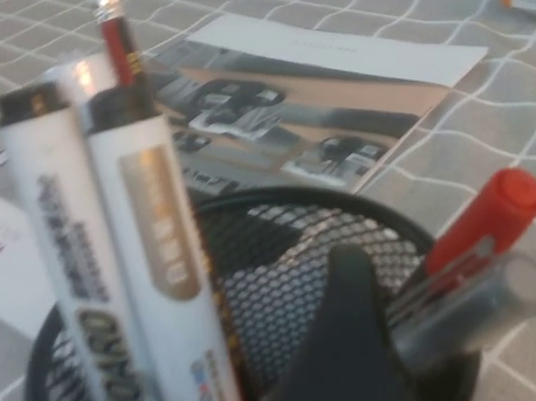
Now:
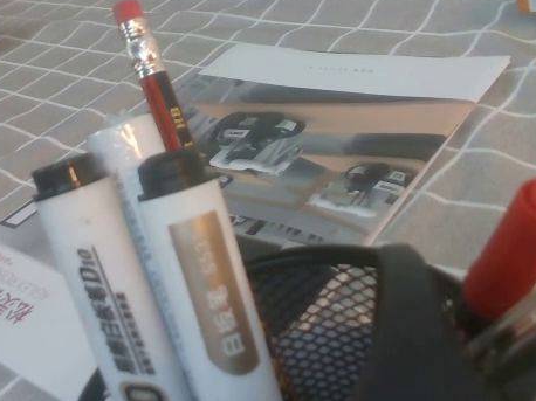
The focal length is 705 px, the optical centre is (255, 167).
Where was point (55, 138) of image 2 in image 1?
hidden
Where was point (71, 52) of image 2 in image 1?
[59, 7]
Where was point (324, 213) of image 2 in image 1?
[297, 179]
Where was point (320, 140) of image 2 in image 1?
[298, 112]
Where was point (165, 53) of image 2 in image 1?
[153, 16]
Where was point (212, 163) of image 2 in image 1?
[191, 124]
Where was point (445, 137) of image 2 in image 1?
[418, 117]
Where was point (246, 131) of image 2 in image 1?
[227, 97]
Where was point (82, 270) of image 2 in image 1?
moved
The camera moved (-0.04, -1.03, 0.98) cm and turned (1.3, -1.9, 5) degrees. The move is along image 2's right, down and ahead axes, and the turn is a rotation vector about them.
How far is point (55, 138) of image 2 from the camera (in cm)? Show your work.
Same point in image 1: hidden, so can't triangulate
Depth by eye ≈ 48.4 cm
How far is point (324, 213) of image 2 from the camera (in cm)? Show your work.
Same point in image 1: (297, 179)
Lens distortion: small
With the camera's turn undone = (297, 179) rotated by (-1.3, 1.9, -5) degrees = (322, 190)
Disparity in y = 190 - 213 = -23 px
Pixels from centre = 190 - 167 = 23 px
Depth = (focal length · move down - pixels from centre · move ahead) / disparity = (705 · (-1.03) - 23 · 0.98) / (-23) = (-726.15 - 22.54) / (-23) = -748.69 / (-23) = 32.6 cm
